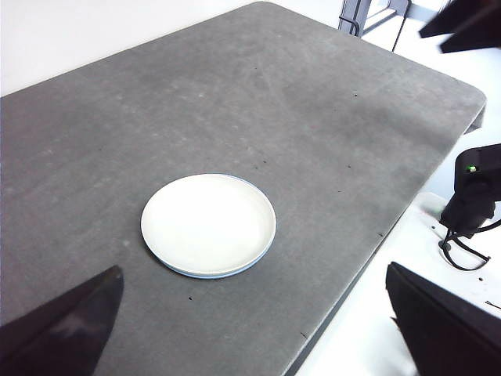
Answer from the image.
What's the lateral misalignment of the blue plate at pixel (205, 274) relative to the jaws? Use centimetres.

7 cm to the left to line up with the blue plate at pixel (205, 274).

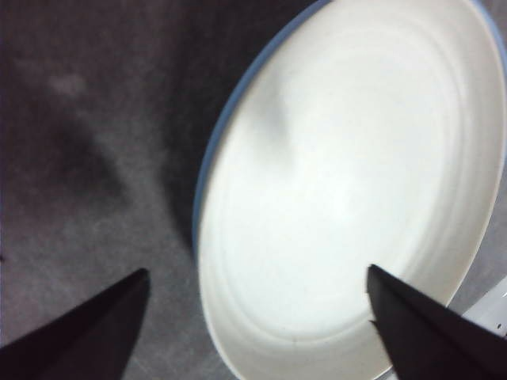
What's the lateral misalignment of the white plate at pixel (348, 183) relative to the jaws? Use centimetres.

5 cm to the right to line up with the white plate at pixel (348, 183).

